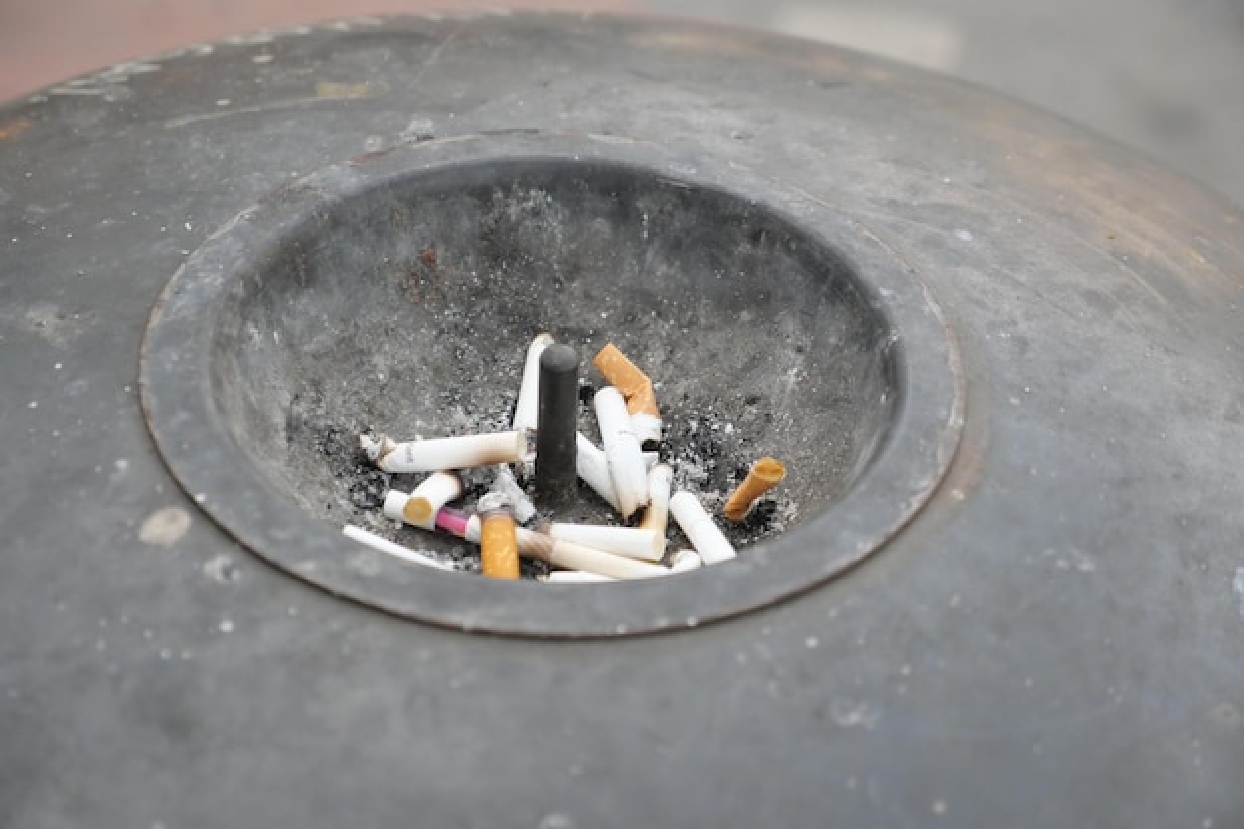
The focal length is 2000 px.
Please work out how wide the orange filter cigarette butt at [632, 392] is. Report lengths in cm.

approx. 0.8 cm

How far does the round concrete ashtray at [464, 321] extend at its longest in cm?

approx. 20.2 cm

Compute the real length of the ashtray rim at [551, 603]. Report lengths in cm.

approx. 17.0 cm

